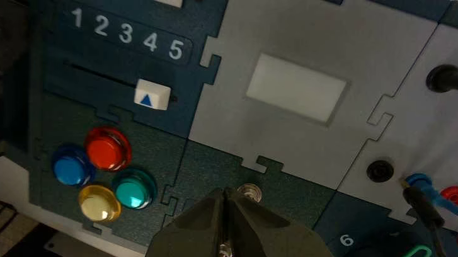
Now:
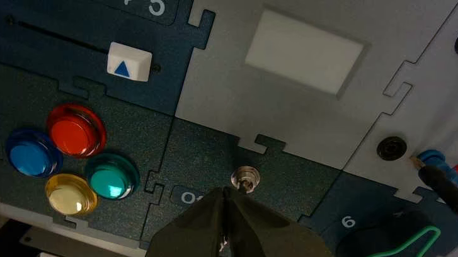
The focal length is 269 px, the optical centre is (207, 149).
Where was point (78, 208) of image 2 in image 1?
[104, 216]
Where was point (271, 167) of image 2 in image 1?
[271, 185]
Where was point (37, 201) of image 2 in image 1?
[71, 208]
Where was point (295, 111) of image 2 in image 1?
[290, 136]
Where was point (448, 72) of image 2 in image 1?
[424, 104]
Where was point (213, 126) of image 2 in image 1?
[220, 148]
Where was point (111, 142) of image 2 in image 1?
[135, 159]
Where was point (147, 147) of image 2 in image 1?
[164, 164]
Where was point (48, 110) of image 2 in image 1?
[86, 131]
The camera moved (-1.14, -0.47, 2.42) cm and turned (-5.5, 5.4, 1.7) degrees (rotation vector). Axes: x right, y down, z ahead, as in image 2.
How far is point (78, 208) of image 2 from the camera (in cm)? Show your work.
Match in image 1: (104, 216)
Lens distortion: small
Corrected for the turn = (104, 216) rotated by (5.5, -5.4, -1.7) degrees = (78, 195)
Shift in y = 195 - 208 = -13 px
Pixels from centre = 195 - 149 = 46 px
Depth = (focal length · move down - pixels from centre · move ahead) / shift = (269 · (-0.47) - 46 · 2.42) / (-13) = (-126.43 - 111.32) / (-13) = -237.75 / (-13) = 18.3 cm
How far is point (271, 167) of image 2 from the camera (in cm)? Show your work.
Match in image 1: (271, 185)
Lens distortion: small
Corrected for the turn = (271, 185) rotated by (5.5, -5.4, -1.7) degrees = (245, 157)
Shift in x = 245 - 271 = -26 px
Pixels from centre = 245 - 207 = 38 px
Depth = (focal length · move right - pixels from centre · move ahead) / shift = (269 · (-1.14) - 38 · 2.42) / (-26) = (-306.66 - 91.96) / (-26) = -398.62 / (-26) = 15.3 cm
